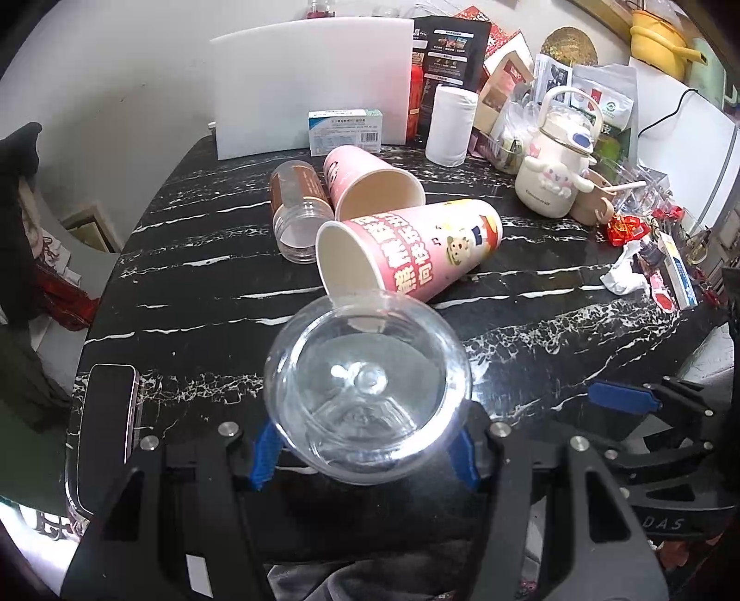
The surface at (236,172) lies at roughly 41 cm from the camera.
Looking at the surface at (278,188) and the surface at (264,75), the camera sits closer to the surface at (278,188).
Weighing the surface at (136,375) against the surface at (178,450) for camera distance, the nearer is the surface at (178,450).
The actual distance between the surface at (278,188) and the surface at (136,375) is close to 23 cm.
